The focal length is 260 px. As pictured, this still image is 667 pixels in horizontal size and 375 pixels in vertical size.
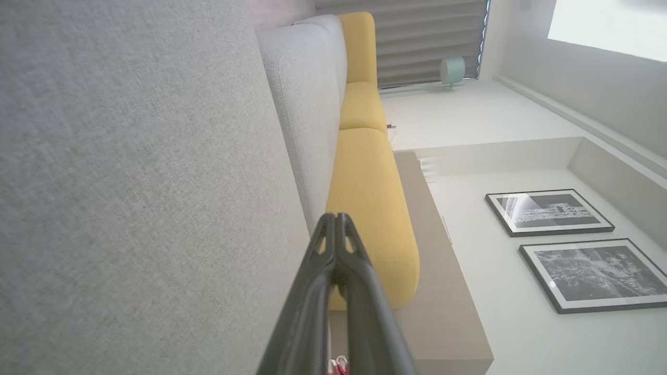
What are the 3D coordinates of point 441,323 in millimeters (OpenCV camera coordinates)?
(399, 460, 928)

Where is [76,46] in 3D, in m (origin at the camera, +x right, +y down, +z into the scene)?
(-0.124, -0.073, 0.114)

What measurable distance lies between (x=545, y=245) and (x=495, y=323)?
0.63 meters

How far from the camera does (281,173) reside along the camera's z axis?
1.243 feet

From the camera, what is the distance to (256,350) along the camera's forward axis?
0.27 m

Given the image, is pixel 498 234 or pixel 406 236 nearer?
pixel 406 236

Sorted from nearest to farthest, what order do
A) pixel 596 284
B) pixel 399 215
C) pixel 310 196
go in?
pixel 310 196
pixel 399 215
pixel 596 284

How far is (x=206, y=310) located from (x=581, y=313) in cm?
163.4

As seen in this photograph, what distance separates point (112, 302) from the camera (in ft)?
0.42

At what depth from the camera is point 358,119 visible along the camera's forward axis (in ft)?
5.87

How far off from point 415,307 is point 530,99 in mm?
2823

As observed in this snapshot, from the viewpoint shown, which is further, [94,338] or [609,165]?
[609,165]

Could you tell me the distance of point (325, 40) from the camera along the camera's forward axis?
3.860ft

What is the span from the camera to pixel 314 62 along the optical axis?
2.686 feet

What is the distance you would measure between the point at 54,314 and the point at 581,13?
11.217 feet

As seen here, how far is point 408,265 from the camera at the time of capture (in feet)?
2.76

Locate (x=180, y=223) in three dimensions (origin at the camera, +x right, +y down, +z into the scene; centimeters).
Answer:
(-10.6, 1.7, 17.5)

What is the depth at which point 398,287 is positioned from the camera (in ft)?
2.84

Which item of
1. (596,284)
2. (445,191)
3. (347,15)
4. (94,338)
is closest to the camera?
(94,338)

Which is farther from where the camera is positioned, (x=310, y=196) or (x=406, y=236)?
(x=406, y=236)

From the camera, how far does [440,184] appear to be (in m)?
2.09

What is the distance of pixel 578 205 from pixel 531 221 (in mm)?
399

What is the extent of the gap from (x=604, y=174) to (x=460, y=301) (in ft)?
5.56
